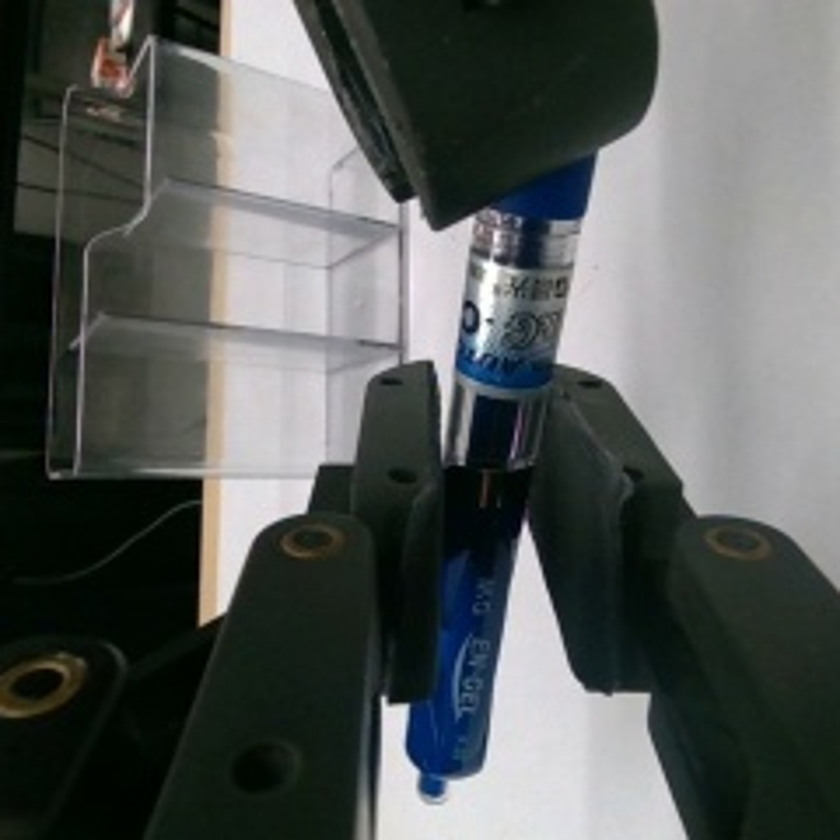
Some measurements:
breadth of the organizer seen at (229, 218): 11.5 cm.
shallower of the blue gel pen seen at (523, 246) and the organizer seen at (229, 218): The blue gel pen.
